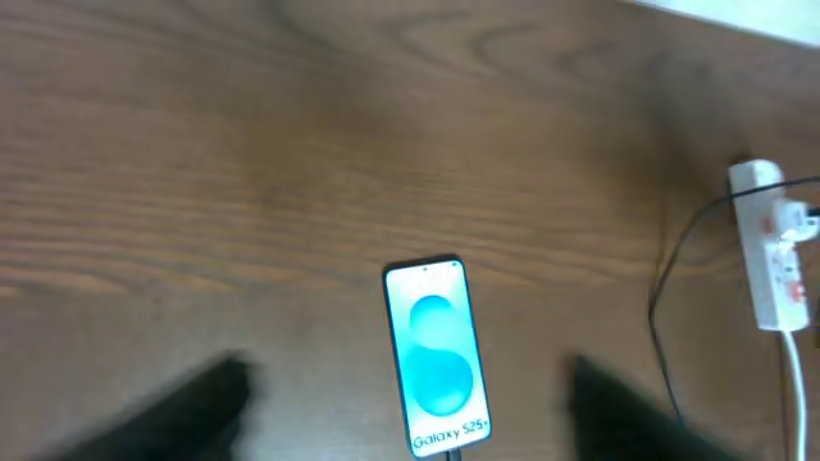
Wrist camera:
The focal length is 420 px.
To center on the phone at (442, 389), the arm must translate right.
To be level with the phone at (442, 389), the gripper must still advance 0.184m.
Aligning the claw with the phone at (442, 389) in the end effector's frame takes 0.025m to the right and 0.202m down.
